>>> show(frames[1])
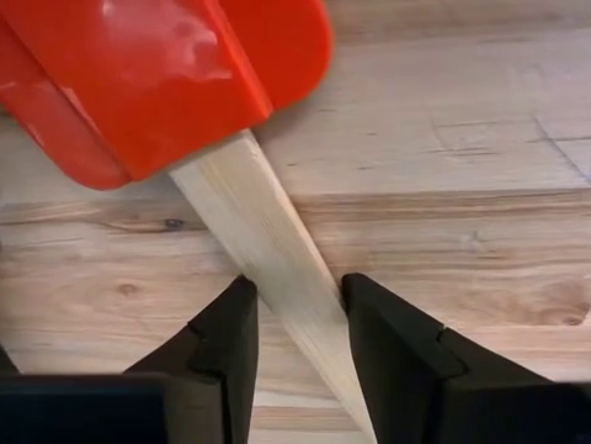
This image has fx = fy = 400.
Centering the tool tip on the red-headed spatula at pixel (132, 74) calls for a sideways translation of 31 millimetres left.
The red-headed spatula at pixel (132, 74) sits 65 millimetres from the camera.
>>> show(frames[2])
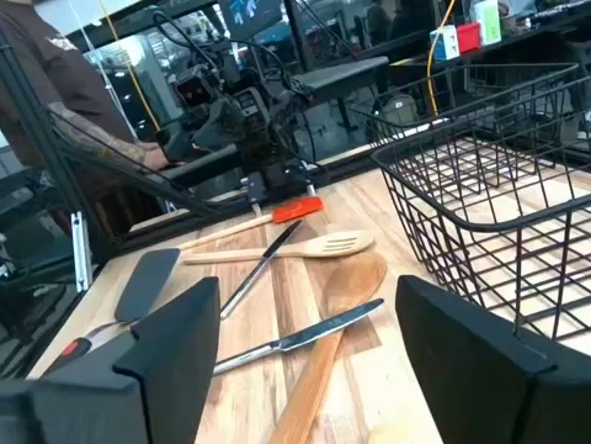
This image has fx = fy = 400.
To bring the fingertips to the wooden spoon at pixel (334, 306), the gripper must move 44 millimetres right, 158 millimetres down and 238 millimetres forward.
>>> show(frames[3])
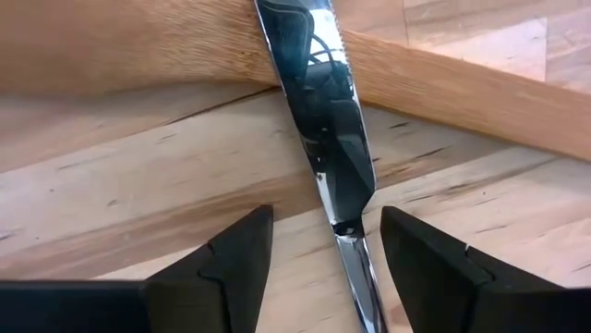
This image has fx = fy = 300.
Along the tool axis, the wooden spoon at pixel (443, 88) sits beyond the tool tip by 6 millimetres.
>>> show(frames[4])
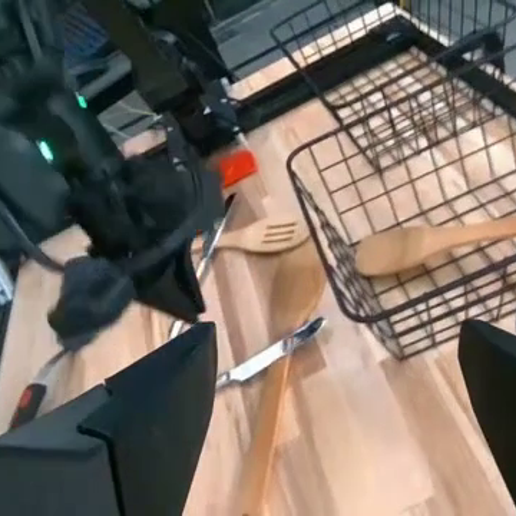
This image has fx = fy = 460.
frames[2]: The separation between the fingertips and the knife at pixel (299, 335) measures 260 millimetres.
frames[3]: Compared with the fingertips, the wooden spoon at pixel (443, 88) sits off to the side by 38 millimetres right.
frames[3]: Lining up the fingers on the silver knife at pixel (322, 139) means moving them 3 millimetres left and 33 millimetres up.
